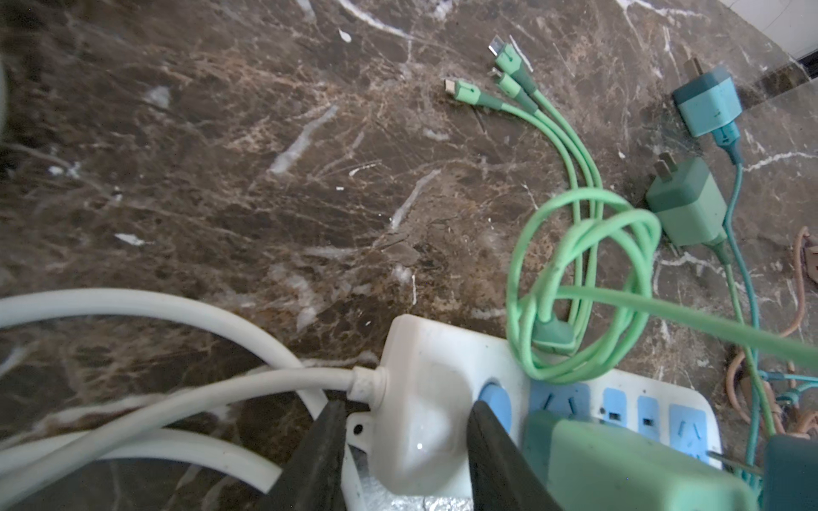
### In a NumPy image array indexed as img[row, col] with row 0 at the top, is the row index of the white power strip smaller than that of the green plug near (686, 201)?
no

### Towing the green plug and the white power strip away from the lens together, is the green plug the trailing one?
no

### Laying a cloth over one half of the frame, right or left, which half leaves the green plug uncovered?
left

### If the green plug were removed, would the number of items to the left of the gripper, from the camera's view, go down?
no

